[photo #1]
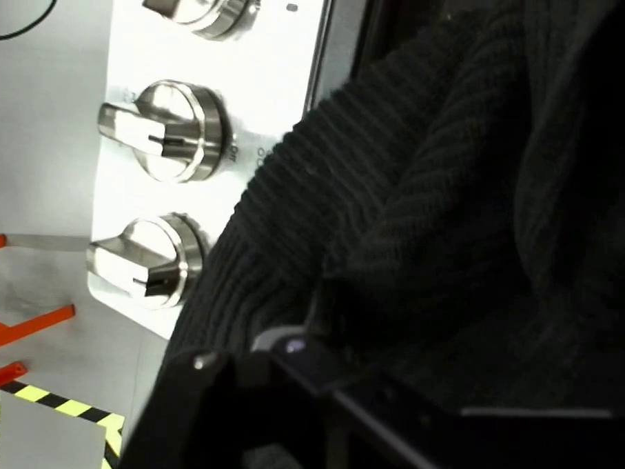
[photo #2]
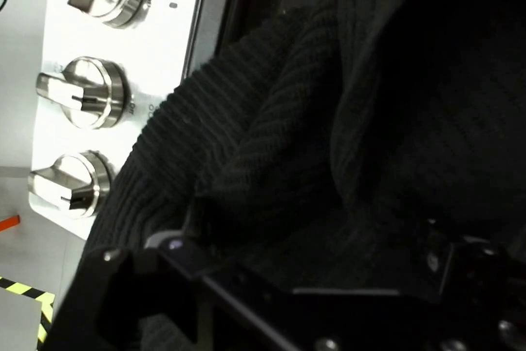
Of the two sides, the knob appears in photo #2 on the left.
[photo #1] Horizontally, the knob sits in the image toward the left.
